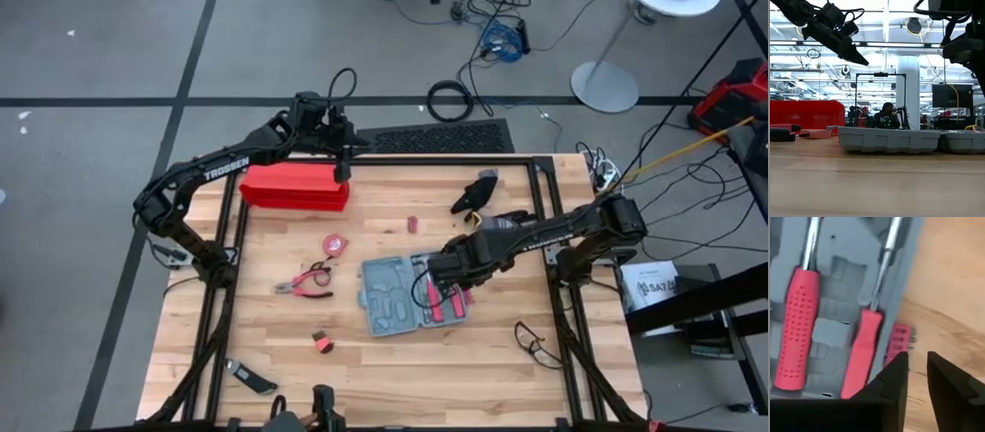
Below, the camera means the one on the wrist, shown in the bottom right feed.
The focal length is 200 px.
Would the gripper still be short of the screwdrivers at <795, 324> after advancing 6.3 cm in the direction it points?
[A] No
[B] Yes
A
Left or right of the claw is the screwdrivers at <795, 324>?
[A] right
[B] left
B
